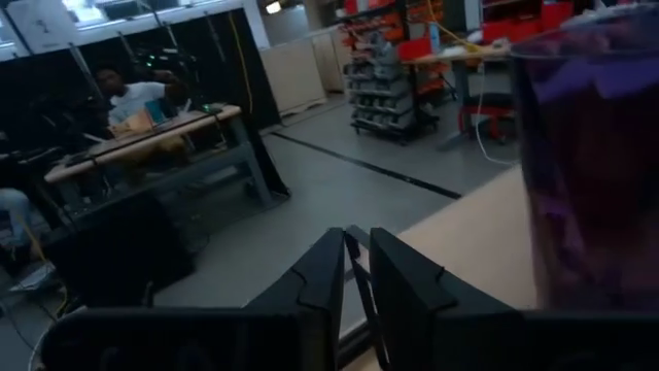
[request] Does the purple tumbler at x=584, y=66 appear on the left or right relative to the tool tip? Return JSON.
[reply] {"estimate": "right"}
